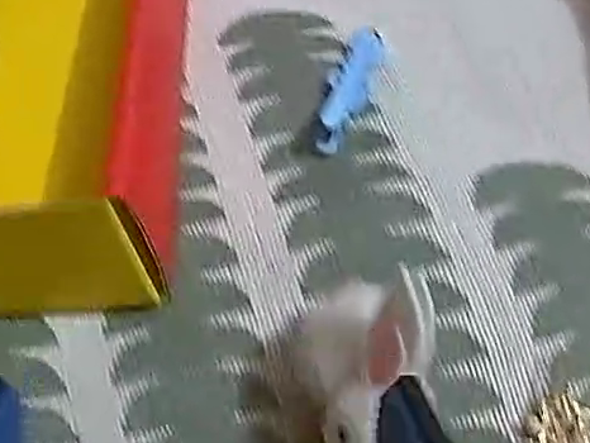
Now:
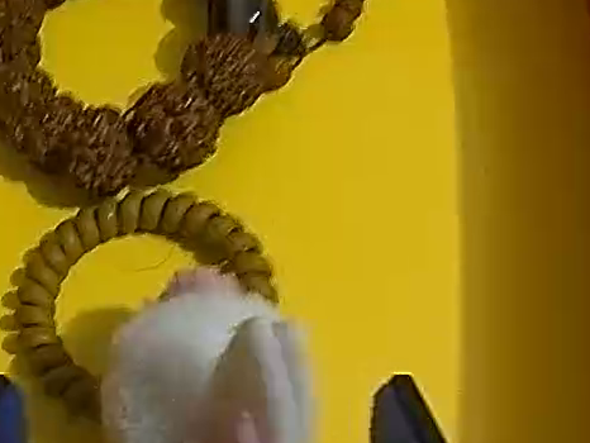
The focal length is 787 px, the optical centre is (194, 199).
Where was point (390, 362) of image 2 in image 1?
[42, 63]
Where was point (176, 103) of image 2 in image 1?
out of view
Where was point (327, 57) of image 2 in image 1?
out of view
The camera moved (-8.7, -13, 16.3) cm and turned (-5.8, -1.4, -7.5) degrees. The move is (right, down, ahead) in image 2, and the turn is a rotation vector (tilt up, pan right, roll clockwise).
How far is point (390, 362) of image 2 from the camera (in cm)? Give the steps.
Match in image 1: (42, 63)
Lens distortion: too large to triangulate
Depth by eye ≈ 15.5 cm
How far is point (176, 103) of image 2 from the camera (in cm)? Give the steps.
Match in image 1: out of view, so can't triangulate
Depth by eye ≈ 17.3 cm
